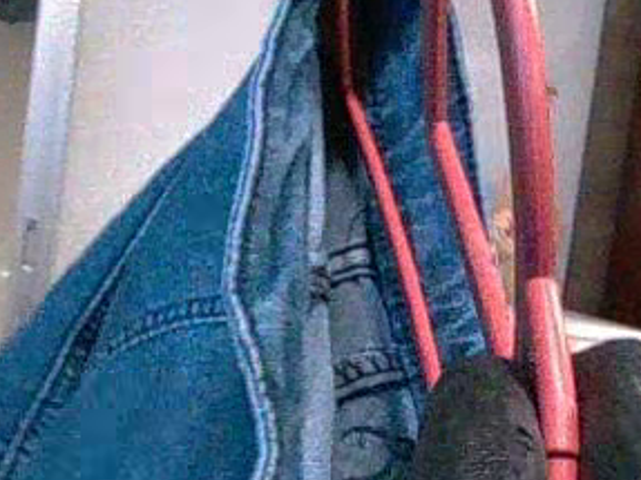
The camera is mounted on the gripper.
What is the distance between the camera and the spot at x=398, y=155? No need to be exact.
195 mm
how far the spot at x=262, y=208 from the spot at x=572, y=438
No need to be exact.
109 mm
How far away from the viewer does the spot at x=262, y=208 sit? No need to be exact.
178 mm
Estimate the camera's range to the spot at x=362, y=338. No need to be exact.
181 mm
Work out how far the spot at x=572, y=438 is from the camera's viewpoint. No need to be exact.
77 mm
